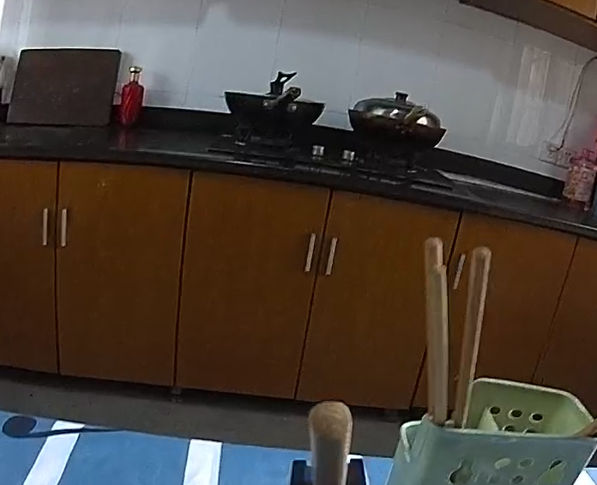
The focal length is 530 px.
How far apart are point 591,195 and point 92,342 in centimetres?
195.9

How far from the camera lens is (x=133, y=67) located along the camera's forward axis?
73.40 inches

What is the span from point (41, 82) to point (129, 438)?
1.763 meters

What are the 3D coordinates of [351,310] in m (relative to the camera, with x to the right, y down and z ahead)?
(0.155, 0.198, 1.538)

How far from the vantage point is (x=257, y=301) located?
1.513 metres

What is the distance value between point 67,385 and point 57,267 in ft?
1.369

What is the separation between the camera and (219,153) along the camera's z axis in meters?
1.490

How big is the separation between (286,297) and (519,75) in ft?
4.359

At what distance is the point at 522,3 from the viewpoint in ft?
5.357

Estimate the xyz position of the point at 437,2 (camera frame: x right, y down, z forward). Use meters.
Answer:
(0.518, -0.963, 1.869)

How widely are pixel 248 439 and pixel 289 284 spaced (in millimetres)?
474

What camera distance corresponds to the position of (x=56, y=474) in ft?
1.227

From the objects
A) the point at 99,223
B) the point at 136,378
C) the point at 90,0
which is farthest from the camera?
the point at 90,0

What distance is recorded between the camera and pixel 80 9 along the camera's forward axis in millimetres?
1796

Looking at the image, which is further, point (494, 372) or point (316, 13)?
point (316, 13)

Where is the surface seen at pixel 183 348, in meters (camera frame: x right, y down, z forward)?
(-0.347, 0.309, 1.539)

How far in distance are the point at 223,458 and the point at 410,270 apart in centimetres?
115.5

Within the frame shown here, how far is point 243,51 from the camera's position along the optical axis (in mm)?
1882

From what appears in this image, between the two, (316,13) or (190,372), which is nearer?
(190,372)

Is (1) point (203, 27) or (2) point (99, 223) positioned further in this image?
(1) point (203, 27)

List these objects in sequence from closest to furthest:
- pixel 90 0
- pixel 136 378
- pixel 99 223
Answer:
pixel 99 223, pixel 136 378, pixel 90 0

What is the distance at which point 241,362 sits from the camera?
5.134 feet

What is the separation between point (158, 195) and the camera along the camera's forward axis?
1417mm
